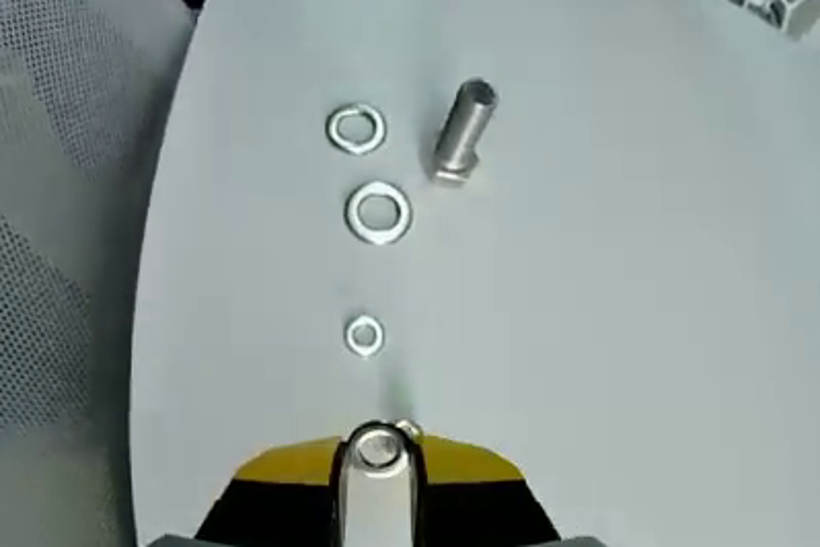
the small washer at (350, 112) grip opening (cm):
3.4
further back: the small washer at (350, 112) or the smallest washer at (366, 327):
small washer
